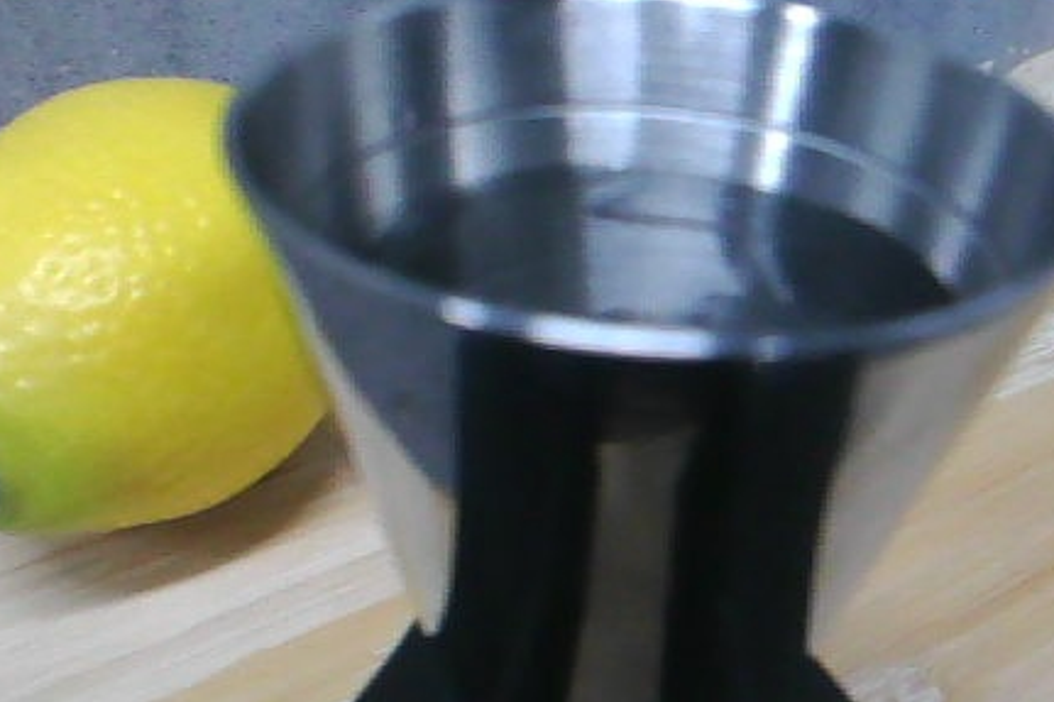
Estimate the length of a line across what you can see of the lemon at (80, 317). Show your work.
Actual span ≈ 6.4 cm
Endpoints: (19, 116), (143, 523)
Span in the image = √((143 − 19)² + (523 − 116)²) = 425 px
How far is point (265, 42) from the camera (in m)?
0.42
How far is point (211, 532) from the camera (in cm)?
19.7
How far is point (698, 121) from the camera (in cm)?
9.6
